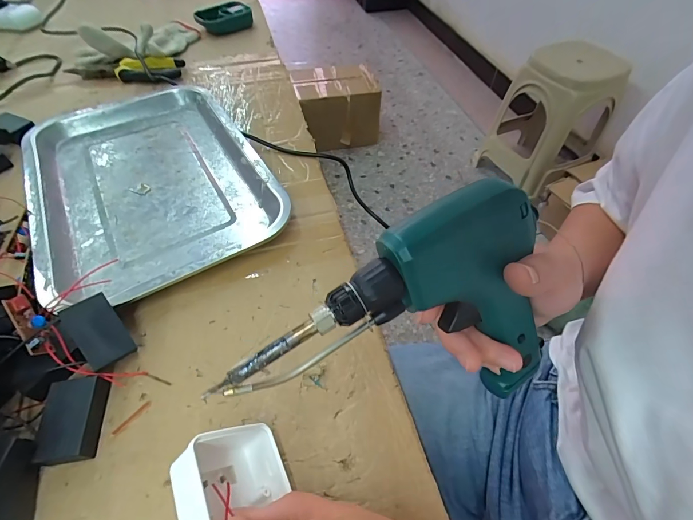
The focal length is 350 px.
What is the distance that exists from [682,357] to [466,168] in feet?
5.245

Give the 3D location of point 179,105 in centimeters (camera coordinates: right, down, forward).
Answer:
(-22.1, -20.4, 46.3)

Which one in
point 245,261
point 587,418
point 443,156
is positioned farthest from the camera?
point 443,156

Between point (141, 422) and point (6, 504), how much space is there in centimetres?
7.2

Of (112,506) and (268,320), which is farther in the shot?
(268,320)

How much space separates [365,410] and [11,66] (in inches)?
28.12

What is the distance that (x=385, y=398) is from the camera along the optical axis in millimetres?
242

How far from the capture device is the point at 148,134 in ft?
1.409

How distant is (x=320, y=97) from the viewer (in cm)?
155.4

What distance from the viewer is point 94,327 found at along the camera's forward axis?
0.799 ft

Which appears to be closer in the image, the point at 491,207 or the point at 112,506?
the point at 491,207

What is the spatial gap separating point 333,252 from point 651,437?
240mm

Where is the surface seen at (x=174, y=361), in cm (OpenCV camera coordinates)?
(-12.7, 7.4, 25.8)

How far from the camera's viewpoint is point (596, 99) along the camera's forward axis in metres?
1.220

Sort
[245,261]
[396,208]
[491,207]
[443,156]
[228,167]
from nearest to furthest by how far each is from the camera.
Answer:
[491,207] < [245,261] < [228,167] < [396,208] < [443,156]

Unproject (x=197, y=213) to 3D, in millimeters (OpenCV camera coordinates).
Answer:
(-146, -46, 344)

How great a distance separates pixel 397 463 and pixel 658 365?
0.156 meters

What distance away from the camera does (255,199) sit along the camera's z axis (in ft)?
1.156

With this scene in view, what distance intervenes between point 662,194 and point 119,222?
0.434 metres

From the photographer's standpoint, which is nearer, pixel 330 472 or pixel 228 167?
pixel 330 472

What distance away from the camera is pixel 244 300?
288 mm

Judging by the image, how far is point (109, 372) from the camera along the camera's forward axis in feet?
0.796

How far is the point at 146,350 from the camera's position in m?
0.262
